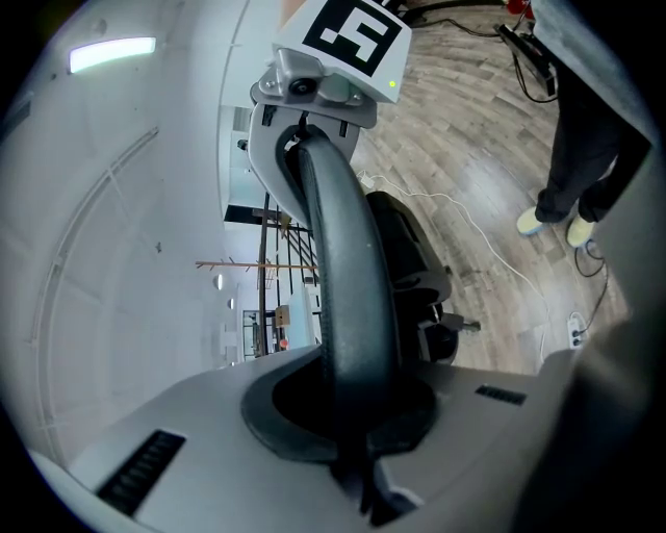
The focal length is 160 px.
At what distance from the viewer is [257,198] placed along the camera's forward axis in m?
5.410

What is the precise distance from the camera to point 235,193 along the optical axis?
506.5 cm

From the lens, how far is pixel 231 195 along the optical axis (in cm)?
508.4

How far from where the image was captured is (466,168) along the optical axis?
76.5 centimetres

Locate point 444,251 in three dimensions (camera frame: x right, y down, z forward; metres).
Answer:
(0.778, -0.103, 0.956)

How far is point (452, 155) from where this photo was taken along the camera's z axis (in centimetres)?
84.4

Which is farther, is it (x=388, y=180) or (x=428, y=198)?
(x=388, y=180)

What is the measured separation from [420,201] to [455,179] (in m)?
0.318

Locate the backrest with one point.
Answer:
(344,261)

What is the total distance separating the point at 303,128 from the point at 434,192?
4.246 ft

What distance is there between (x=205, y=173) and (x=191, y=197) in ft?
2.398

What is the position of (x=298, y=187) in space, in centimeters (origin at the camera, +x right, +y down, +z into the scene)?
(-3.1, -6.9, 12.8)

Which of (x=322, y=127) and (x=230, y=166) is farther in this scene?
(x=230, y=166)

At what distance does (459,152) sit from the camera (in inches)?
31.10

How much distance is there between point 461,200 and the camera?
833 millimetres

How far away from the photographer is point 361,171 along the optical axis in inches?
72.82

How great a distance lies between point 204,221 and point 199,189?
3.493 ft

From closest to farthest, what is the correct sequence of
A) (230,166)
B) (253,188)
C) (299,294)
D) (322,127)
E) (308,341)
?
1. (322,127)
2. (308,341)
3. (299,294)
4. (230,166)
5. (253,188)
